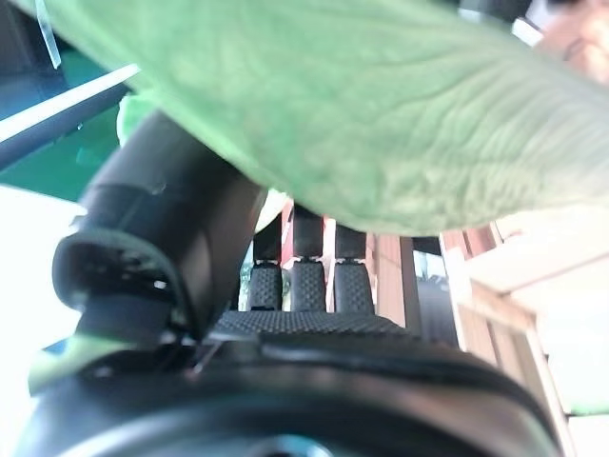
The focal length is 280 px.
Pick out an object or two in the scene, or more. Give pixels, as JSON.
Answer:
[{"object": "leaf", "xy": [381, 104]}]

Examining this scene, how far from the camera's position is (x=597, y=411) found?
0.300 metres

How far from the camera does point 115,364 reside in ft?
0.165
